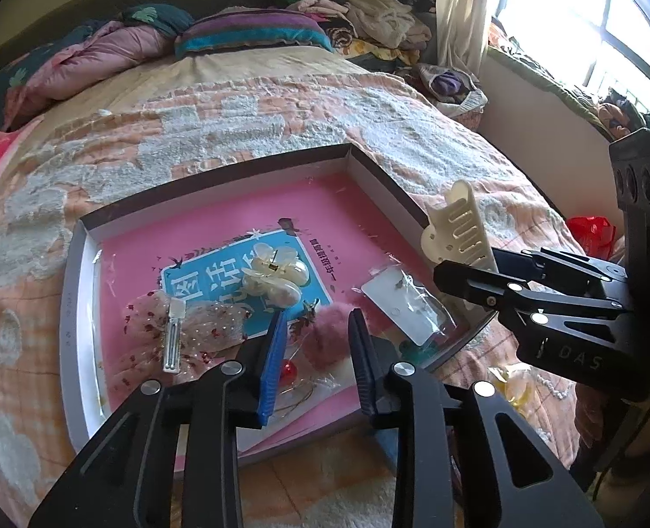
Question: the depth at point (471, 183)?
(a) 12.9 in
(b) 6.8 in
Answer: a

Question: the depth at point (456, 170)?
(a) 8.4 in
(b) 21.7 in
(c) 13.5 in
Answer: c

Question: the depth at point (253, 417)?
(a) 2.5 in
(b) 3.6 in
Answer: a

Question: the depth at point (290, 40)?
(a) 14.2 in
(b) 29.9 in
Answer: b

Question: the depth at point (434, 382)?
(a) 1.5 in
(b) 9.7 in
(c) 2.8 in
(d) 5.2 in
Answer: c

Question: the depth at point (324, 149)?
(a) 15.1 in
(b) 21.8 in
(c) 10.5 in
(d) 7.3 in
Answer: c

